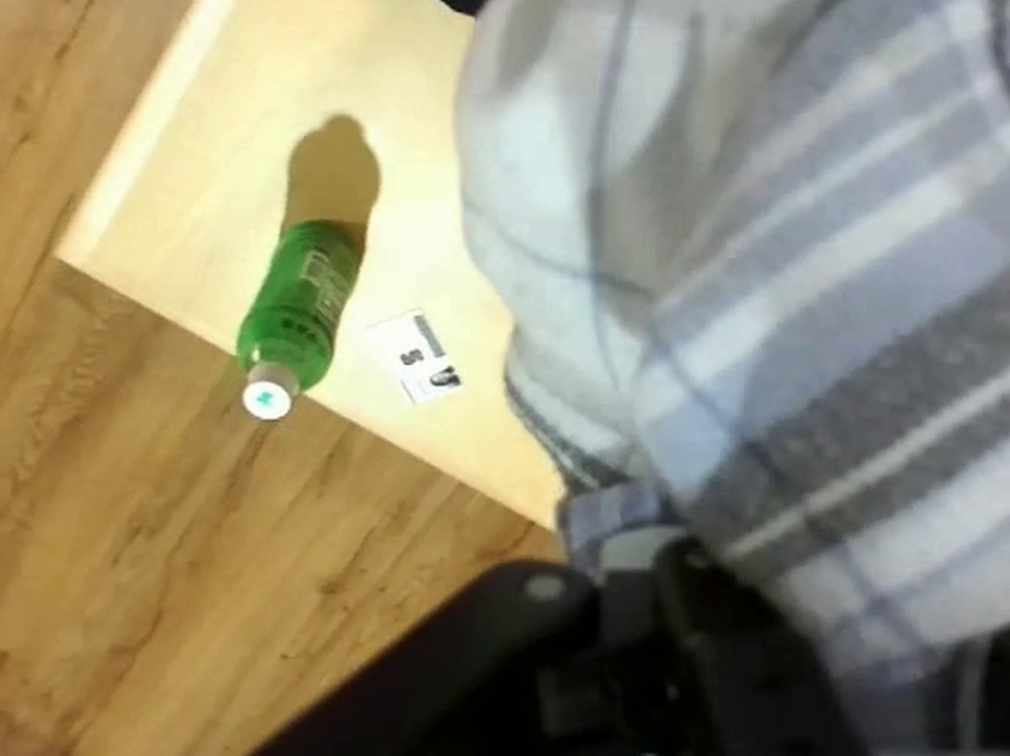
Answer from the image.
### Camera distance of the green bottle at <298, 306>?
30.6 inches

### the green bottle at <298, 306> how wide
2.4 inches

